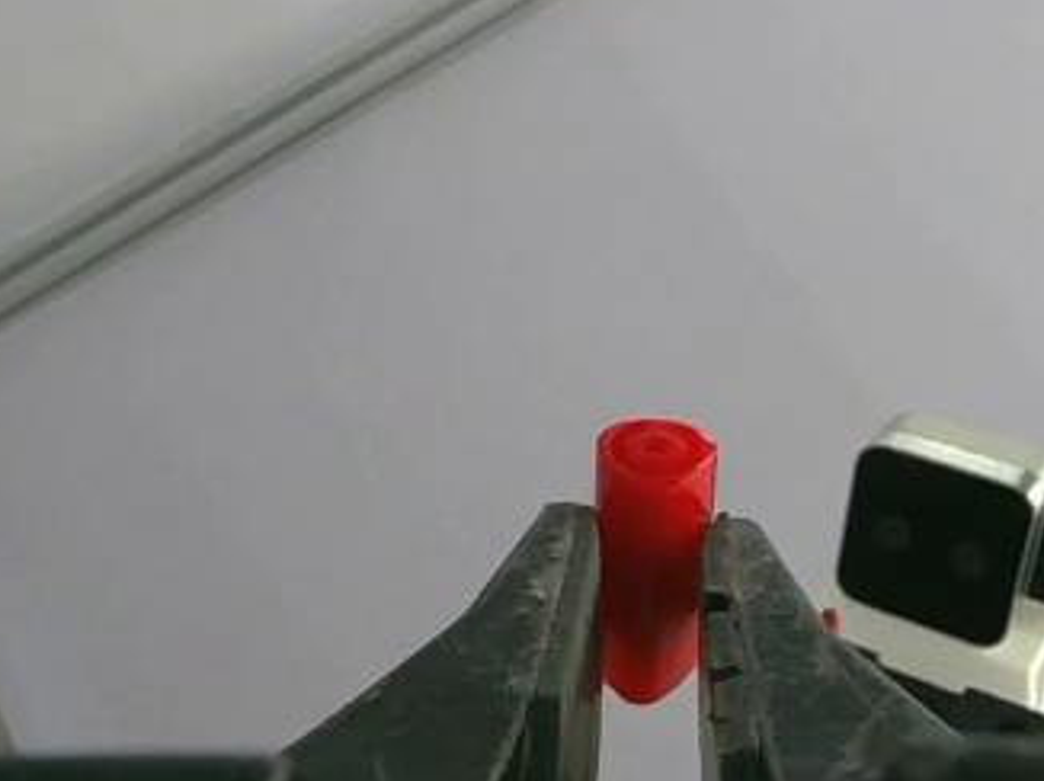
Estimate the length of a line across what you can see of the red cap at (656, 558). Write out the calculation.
True size ≈ 3.0 cm
Endpoints: (656, 420), (656, 699)
Size in pixels = 699 - 420 = 279 px
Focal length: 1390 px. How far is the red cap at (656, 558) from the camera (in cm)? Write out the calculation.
Distance = focal length × true size / size in pixels = 1390 × 3.0 / 279 = 14.9 cm
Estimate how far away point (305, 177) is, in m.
0.86
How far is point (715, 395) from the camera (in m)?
0.79
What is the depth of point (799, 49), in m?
0.86
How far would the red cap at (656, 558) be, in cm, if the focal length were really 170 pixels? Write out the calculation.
Distance = focal length × true size / size in pixels = 170 × 3.0 / 279 = 1.8 cm
